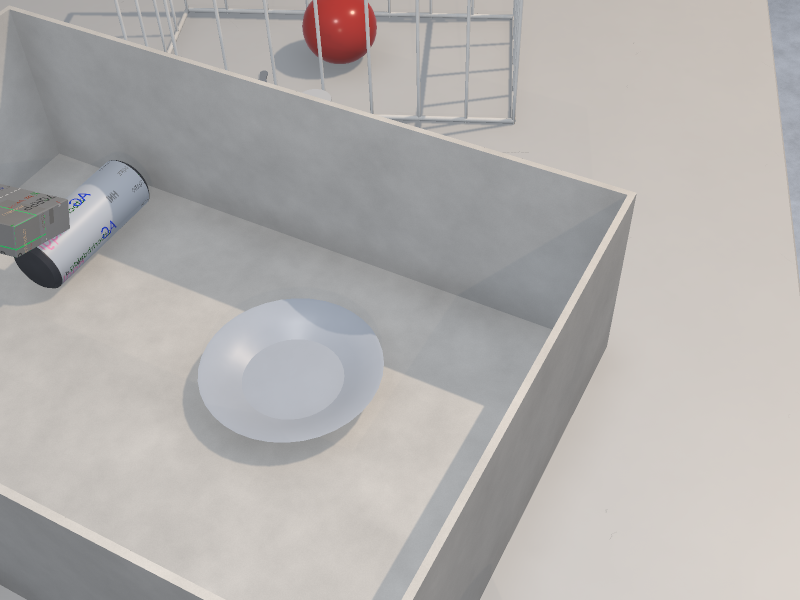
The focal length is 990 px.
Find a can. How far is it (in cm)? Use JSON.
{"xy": [87, 223], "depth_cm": 89.2}
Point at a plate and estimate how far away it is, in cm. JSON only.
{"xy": [290, 370], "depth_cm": 82.0}
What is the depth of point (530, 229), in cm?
78.2
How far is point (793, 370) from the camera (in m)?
0.816
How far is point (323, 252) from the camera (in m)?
0.921
